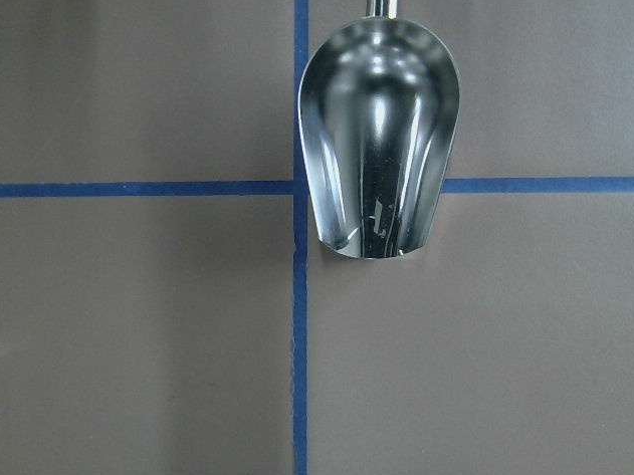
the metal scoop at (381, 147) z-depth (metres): 0.292
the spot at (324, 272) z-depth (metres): 0.324
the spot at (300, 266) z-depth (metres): 0.326
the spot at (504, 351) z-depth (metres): 0.315
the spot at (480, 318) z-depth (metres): 0.316
